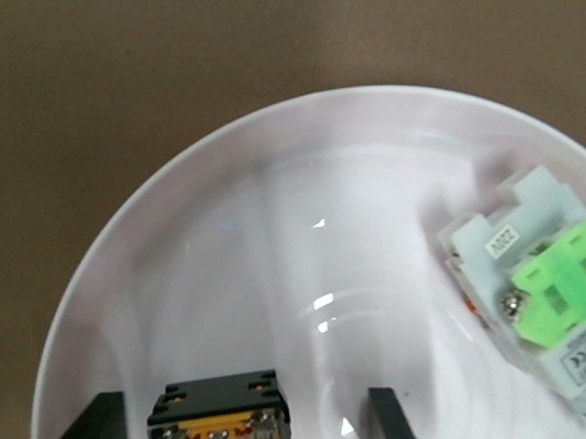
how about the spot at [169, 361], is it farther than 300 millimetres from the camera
no
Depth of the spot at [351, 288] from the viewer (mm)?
146
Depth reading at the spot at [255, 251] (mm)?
142
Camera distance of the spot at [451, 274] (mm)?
147
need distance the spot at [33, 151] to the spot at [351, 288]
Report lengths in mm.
96
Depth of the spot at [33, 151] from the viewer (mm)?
141
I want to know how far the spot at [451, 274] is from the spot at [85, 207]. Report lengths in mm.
104
